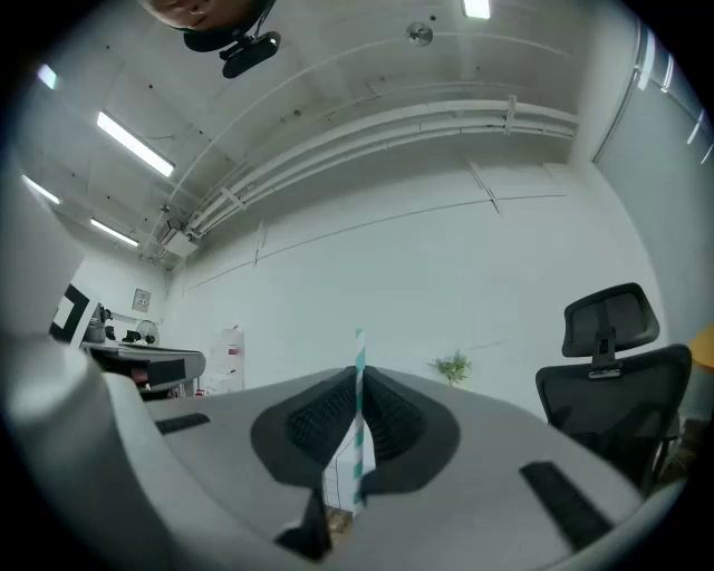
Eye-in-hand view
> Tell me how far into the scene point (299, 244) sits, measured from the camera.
Roughly 63.5 inches.
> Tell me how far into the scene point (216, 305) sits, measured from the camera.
Roughly 76.8 inches.
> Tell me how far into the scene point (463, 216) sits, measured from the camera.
Roughly 43.8 inches.
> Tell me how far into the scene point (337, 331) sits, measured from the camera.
Roughly 47.6 inches.
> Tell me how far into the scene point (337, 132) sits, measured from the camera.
Roughly 43.2 inches.
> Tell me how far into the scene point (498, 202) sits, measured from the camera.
Roughly 40.9 inches.
